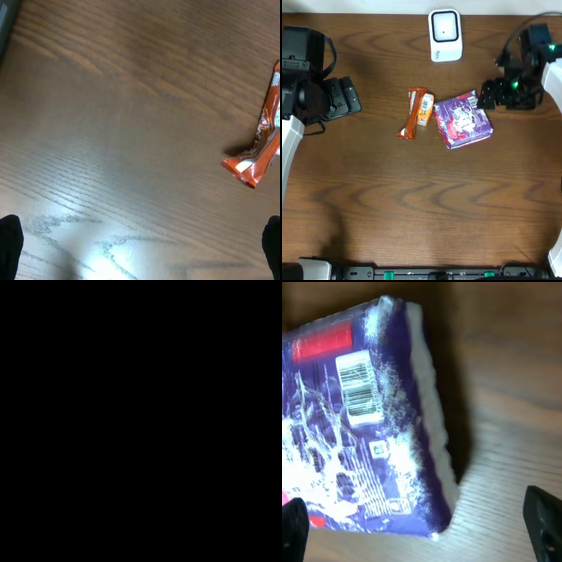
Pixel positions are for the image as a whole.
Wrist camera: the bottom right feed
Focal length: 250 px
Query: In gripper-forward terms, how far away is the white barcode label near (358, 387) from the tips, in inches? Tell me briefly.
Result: About 1.7in.
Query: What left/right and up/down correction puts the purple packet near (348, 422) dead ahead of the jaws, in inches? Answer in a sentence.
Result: Shift 1.2in to the left and 0.7in up.
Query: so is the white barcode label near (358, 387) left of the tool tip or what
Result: yep
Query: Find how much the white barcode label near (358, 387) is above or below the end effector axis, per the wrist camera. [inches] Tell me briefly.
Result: Target offset 1.4in up.
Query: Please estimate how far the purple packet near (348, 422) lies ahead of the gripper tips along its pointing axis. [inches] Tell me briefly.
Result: 1.7in in the pointing direction.
